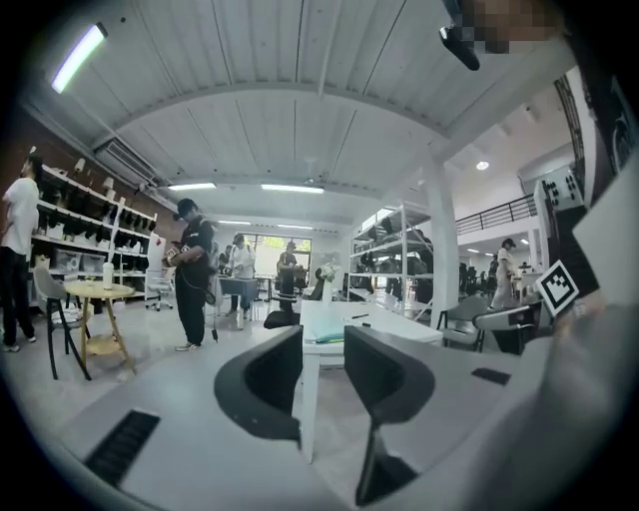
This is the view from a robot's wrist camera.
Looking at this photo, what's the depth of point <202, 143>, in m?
I'd say 1.741 m.
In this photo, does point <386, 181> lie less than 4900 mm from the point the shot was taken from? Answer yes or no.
Yes
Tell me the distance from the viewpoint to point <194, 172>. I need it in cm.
The depth is 241.4 cm.
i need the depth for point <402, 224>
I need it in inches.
I'd estimate 68.4 in.
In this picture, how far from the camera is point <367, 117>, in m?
1.488 m or so.
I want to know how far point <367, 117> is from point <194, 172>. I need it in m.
That's roughly 3.447 m.
